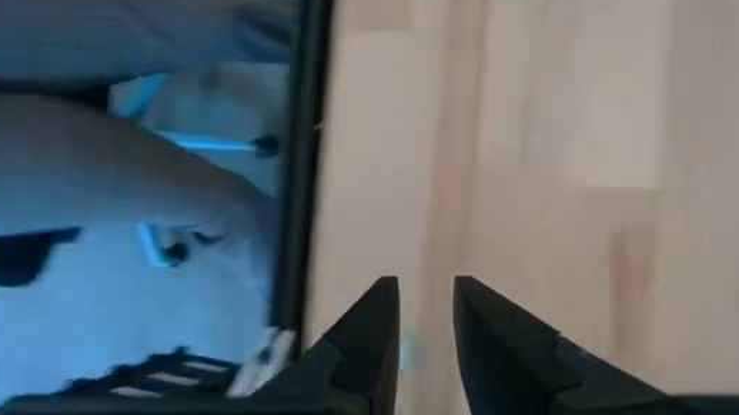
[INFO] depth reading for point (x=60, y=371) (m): 1.39
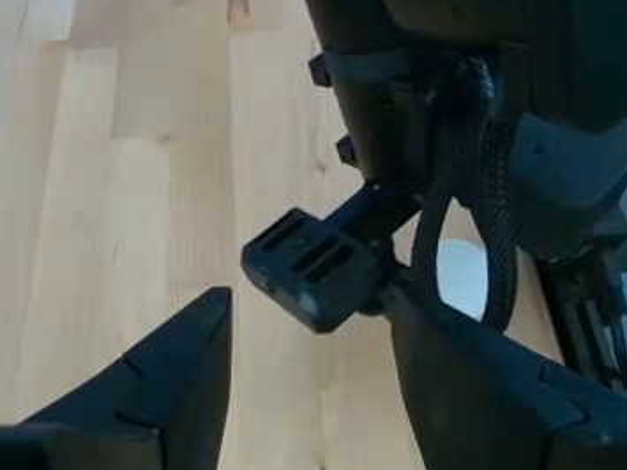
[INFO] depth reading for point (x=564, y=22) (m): 0.12
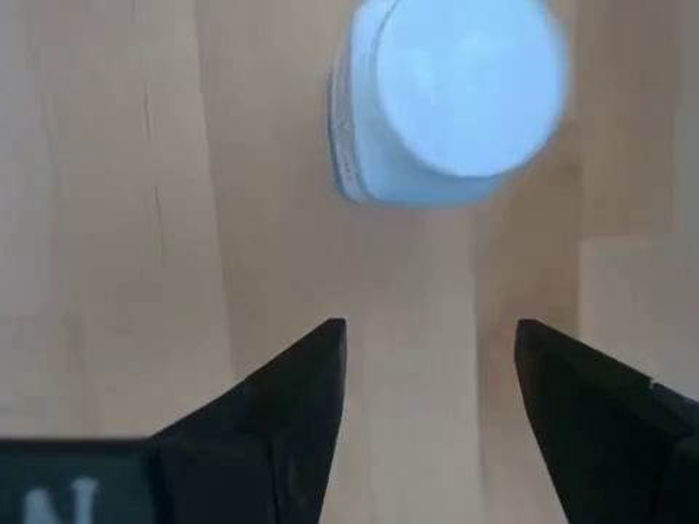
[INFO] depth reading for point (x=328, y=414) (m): 0.09
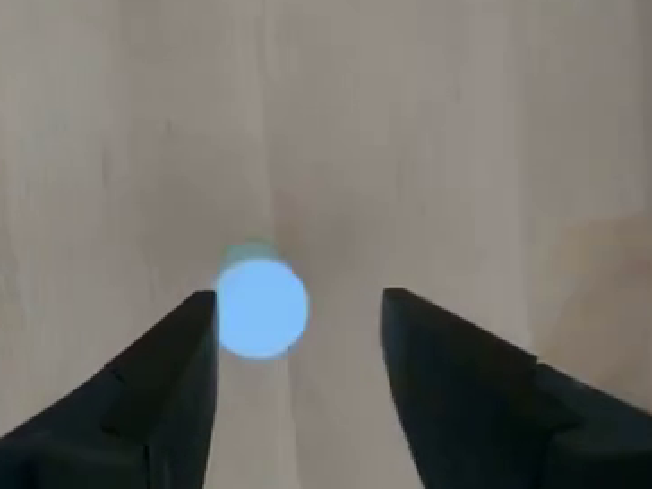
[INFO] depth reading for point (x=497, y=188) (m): 0.23
